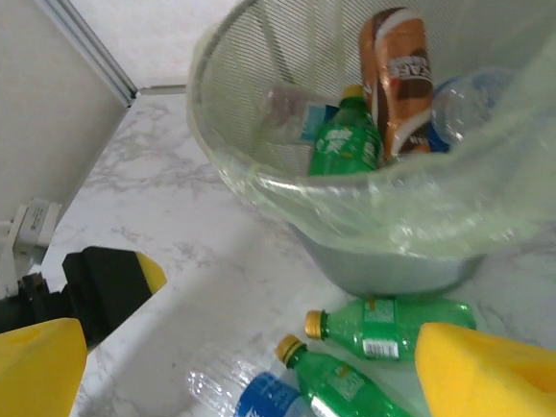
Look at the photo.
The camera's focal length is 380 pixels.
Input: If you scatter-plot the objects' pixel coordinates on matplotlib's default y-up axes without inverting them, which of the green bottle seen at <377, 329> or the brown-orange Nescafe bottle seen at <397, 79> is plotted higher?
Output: the green bottle
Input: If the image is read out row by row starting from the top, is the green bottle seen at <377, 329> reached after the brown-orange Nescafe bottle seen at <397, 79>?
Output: yes
